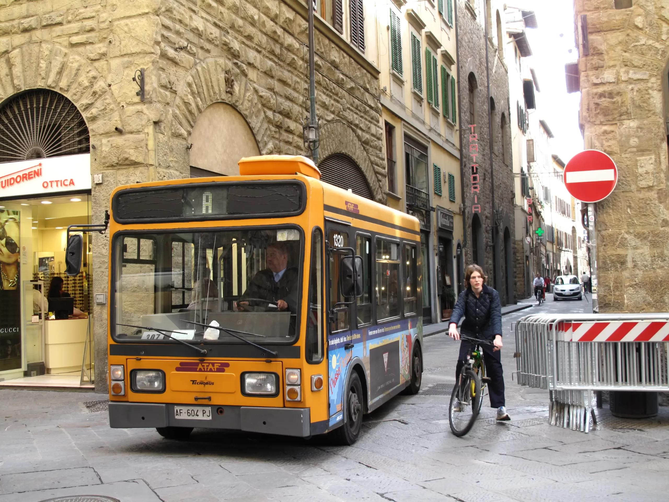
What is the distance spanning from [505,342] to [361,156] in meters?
5.88

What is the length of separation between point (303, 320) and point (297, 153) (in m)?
8.67

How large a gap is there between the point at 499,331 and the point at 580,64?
139 inches

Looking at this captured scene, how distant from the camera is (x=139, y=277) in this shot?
6.89 metres

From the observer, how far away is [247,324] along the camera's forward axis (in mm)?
6504

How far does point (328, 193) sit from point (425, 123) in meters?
19.5

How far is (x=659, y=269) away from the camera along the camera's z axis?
28.6 feet

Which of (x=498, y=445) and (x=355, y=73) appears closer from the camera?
(x=498, y=445)

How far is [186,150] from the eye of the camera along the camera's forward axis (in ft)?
36.1

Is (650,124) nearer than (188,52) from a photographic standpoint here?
Yes

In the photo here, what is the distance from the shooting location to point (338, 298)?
7.00 m

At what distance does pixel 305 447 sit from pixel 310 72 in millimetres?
9413

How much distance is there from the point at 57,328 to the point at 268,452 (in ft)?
20.9

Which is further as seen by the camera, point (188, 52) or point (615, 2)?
point (188, 52)

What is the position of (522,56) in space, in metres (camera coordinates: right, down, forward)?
(13.36, -13.80, 53.44)

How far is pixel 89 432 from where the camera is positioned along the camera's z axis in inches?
314

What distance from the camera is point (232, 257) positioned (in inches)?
260

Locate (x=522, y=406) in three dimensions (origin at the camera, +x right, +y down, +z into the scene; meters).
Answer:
(2.36, 1.95, 9.46)

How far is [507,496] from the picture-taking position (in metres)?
5.36

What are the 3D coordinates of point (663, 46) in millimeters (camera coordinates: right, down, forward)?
(3881, -2406, 8875)

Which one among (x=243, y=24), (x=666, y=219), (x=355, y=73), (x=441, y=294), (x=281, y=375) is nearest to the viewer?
(x=281, y=375)

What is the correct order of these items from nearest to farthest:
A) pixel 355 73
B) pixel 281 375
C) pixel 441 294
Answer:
pixel 281 375 < pixel 355 73 < pixel 441 294

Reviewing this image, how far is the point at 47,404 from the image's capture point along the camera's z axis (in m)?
9.91
